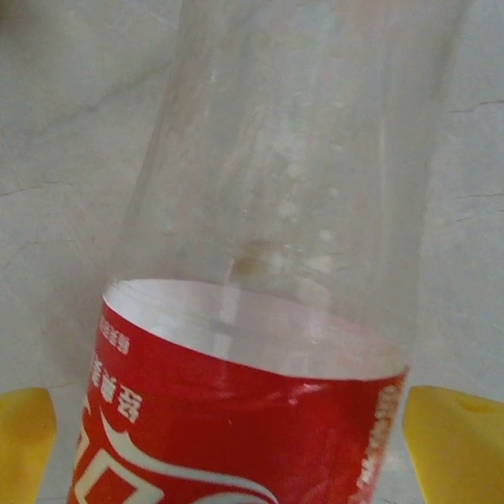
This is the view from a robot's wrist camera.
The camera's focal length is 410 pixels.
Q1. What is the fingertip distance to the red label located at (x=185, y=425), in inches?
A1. 1.4in

